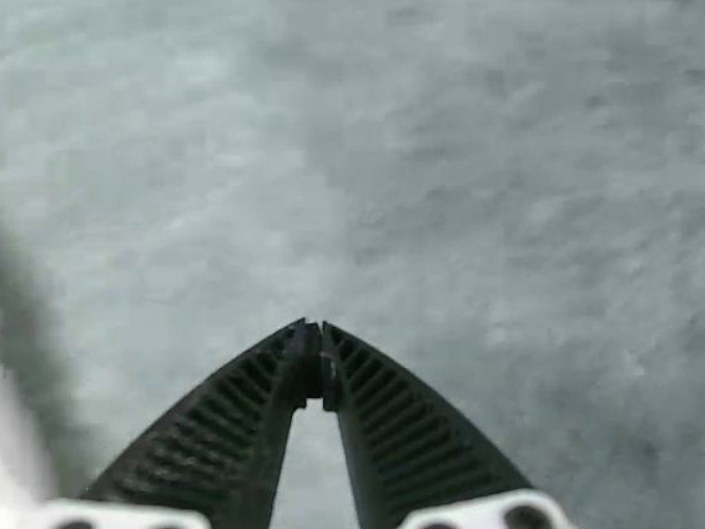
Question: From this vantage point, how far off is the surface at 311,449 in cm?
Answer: 17.4 centimeters

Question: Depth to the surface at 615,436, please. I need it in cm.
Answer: 16.1 centimeters

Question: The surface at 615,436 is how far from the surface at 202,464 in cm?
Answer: 12.4 centimeters

